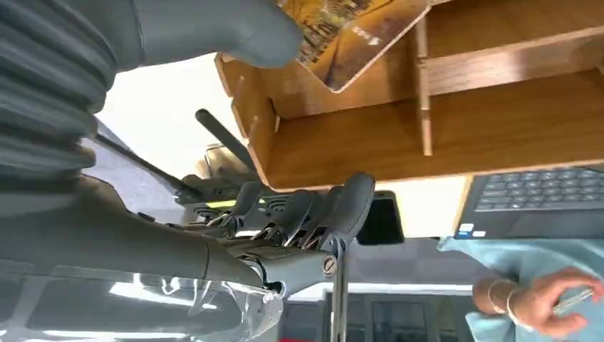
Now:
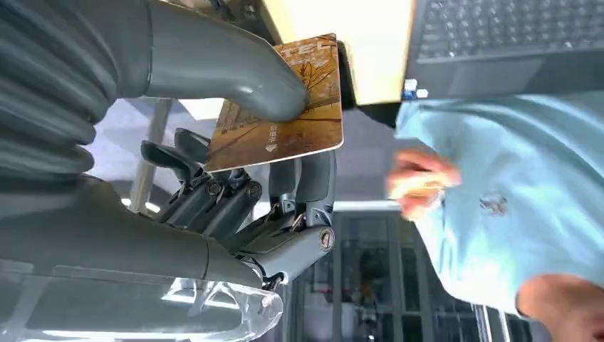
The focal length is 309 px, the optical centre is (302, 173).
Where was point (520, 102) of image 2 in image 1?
[595, 242]
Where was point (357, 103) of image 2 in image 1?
[405, 236]
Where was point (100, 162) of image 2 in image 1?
hidden
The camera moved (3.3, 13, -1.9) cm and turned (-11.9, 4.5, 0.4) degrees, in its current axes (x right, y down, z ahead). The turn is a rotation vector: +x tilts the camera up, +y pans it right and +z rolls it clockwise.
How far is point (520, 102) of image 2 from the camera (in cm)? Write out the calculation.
In image 1: (595, 242)
Lens distortion: small
Without the rotation = (595, 242) rotated by (11.9, -4.5, -0.4) degrees = (547, 173)
Disparity in y = 173 - 102 = 71 px
Pixels from centre = 173 - 173 = 0 px
Depth = (focal length * move down - pixels from centre * move ahead) / disparity = (309 * 13 - 0 * (-1.9)) / 71 = (4017 - 0) / 71 = 4017 / 71 = 56.6 cm
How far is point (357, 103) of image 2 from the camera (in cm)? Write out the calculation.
In image 1: (405, 236)
Lens distortion: small
Without the rotation = (405, 236) rotated by (11.9, -4.5, -0.4) degrees = (377, 170)
Disparity in y = 170 - 103 = 67 px
Pixels from centre = 170 - 173 = -3 px
Depth = (focal length * move down - pixels from centre * move ahead) / disparity = (309 * 13 - (-3) * (-1.9)) / 67 = (4017 - 5.7) / 67 = 4011.3 / 67 = 59.9 cm
